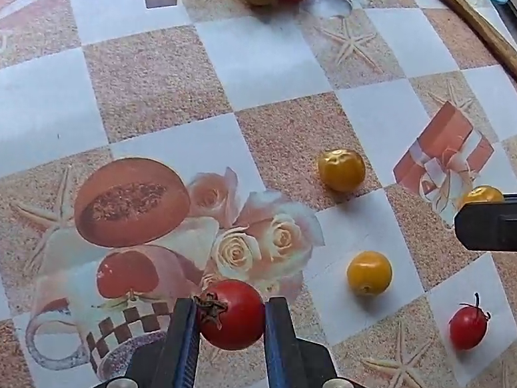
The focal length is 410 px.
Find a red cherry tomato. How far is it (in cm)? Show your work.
Pixel: (234, 315)
Opposite edges: (232, 279), (232, 351)
Apparent size = 351 − 279 = 72 px
Physical size ≈ 2.1 cm
Distance from the camera = focal length × physical size ÷ apparent size = 410 × 2.1 ÷ 72 = 12.0 cm
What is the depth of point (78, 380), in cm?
15.5
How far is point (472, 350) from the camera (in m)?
0.203
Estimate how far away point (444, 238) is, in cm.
22.2
